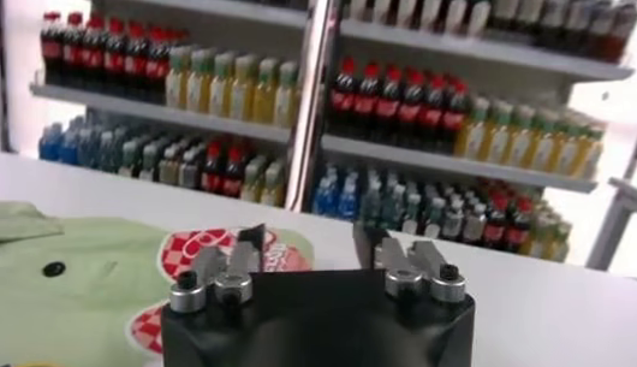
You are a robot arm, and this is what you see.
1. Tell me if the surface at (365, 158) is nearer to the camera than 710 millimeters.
no
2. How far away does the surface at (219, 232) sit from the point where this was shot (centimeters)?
roughly 34.5 centimeters
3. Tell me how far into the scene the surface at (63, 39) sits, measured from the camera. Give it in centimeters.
roughly 127.1 centimeters
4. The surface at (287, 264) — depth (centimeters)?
roughly 32.7 centimeters
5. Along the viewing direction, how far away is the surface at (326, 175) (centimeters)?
roughly 140.8 centimeters
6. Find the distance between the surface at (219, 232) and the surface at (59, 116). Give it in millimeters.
roughly 1869 millimeters
